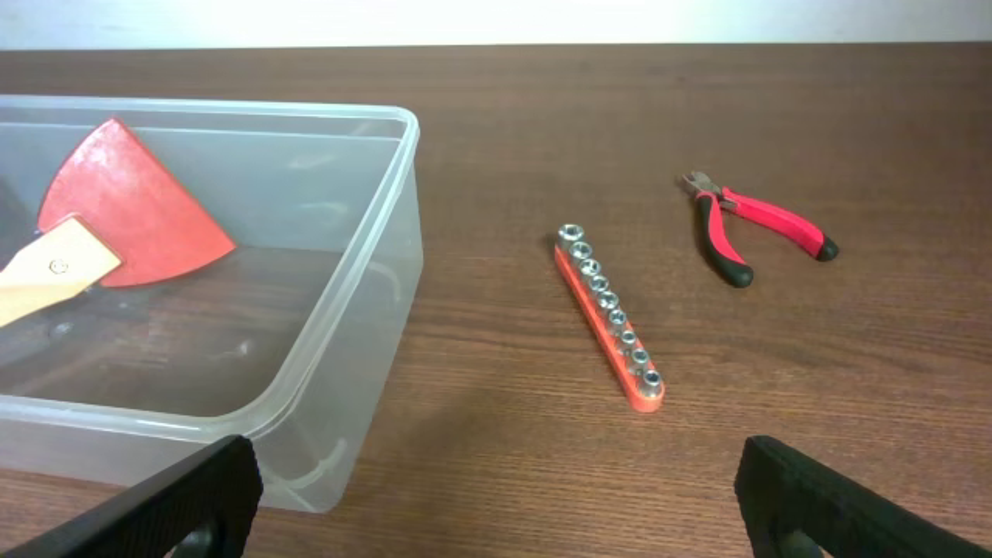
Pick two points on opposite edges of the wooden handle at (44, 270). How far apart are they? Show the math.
Real span: about 3.4 cm
Edges: (29, 246), (64, 300)
Apparent span = sqrt((64 - 29)^2 + (300 - 246)^2) = 64 px
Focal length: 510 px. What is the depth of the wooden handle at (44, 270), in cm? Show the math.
Distance = focal length * real span / apparent span = 510 * 3.4 / 64 = 27.1 cm
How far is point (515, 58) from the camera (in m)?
0.545
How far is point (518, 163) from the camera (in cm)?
40.2
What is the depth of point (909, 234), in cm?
32.1
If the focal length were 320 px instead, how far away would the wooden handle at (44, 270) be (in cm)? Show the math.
Distance = focal length * real span / apparent span = 320 * 3.4 / 64 = 17.0 cm
